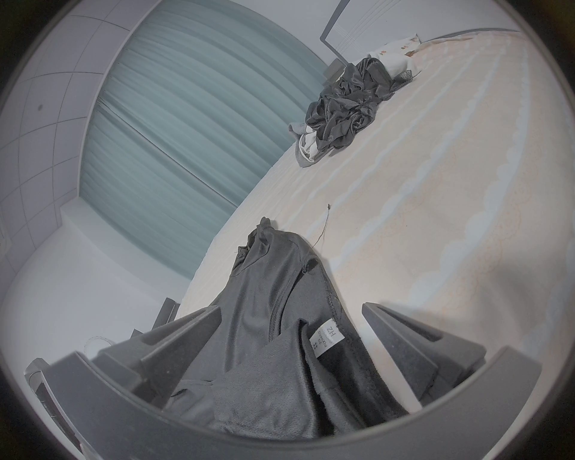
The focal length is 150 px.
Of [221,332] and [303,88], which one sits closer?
[221,332]

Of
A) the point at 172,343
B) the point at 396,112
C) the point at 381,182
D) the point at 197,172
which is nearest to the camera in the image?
the point at 172,343

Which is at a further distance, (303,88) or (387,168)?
(303,88)

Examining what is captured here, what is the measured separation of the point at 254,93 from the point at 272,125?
35.9 cm

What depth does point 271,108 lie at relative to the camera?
1.24 meters

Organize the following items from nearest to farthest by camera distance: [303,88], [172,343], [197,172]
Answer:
[172,343] → [303,88] → [197,172]

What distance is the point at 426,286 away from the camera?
7.7 centimetres

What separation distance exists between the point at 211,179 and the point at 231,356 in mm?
1727

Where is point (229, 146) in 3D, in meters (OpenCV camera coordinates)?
(-0.583, -0.841, 1.386)

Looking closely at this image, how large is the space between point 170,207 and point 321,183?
6.704 feet

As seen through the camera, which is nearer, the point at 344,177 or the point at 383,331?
the point at 383,331

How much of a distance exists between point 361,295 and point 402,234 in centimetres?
6.0

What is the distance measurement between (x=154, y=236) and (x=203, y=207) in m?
0.96

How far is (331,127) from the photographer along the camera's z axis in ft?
0.96

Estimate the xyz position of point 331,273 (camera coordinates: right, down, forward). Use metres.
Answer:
(0.045, 0.044, 0.151)

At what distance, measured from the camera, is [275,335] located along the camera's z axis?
0.15 m

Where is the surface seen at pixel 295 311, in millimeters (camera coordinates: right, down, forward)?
(8, 84, 150)

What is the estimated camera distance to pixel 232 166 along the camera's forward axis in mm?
1498

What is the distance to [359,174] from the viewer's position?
0.21m

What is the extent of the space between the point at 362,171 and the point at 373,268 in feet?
0.50

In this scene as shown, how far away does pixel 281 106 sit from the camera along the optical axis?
1245mm

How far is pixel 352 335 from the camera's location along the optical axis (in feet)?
0.32

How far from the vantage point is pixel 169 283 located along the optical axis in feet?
6.45
